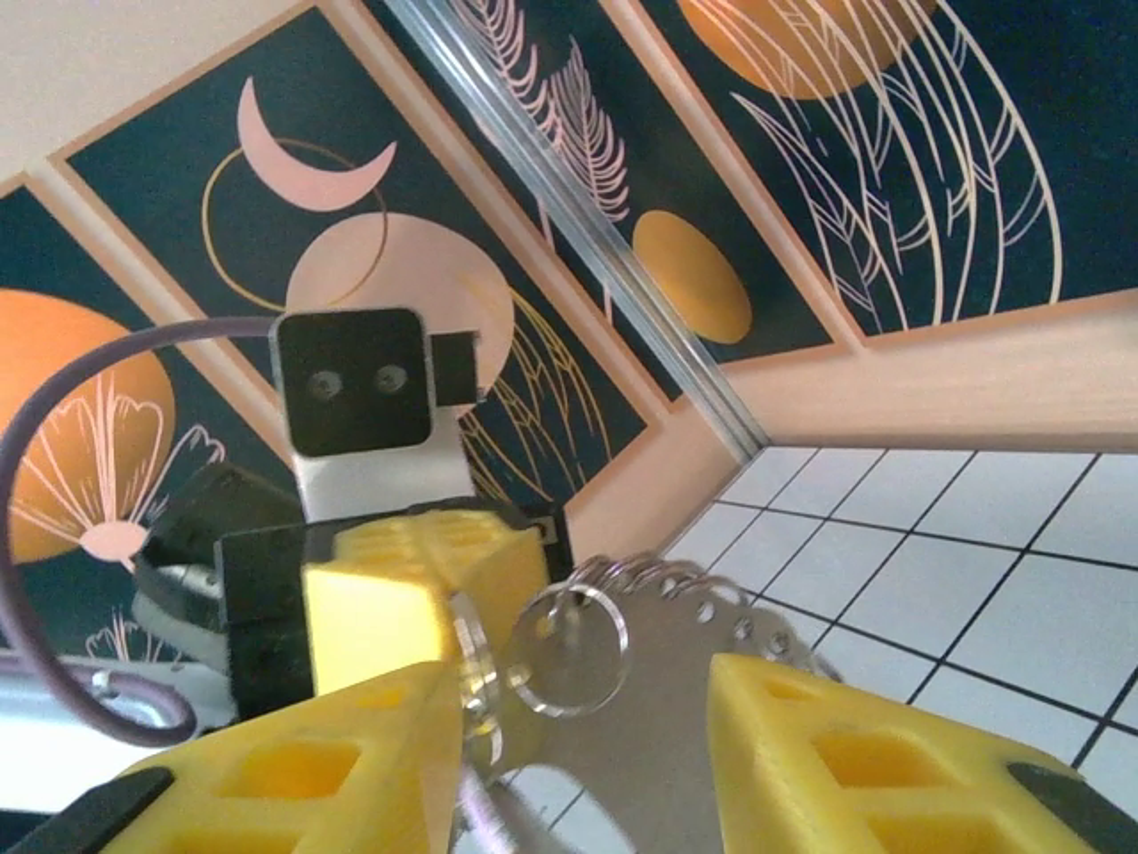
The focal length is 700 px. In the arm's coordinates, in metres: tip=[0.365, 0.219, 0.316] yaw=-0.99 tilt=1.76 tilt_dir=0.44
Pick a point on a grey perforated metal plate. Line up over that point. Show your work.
Grey perforated metal plate: at (662, 721)
Going straight down, the gripper lands: below the picture
Error right in the picture ~ -0.002 m
Error up in the picture ~ 0.021 m
Picture right, in the arm's axes = (cos(yaw), sin(yaw)) = (cos(-0.99), sin(-0.99)) = (0.549, -0.836)
Picture up, in the arm's axes = (-sin(yaw), cos(yaw)) = (0.836, 0.549)
Move = error right * picture right + error up * picture up = -0.002 * (0.549, -0.836) + 0.021 * (0.836, 0.549) = (0.016, 0.013) m
Target = tip + move = (0.365, 0.219) + (0.016, 0.013) = (0.381, 0.232) m
Distance to move = sqrt(0.016**2 + 0.013**2) = 0.021 m
Already lined up (within 0.02 m)? 0.021 >= 0.02, so no
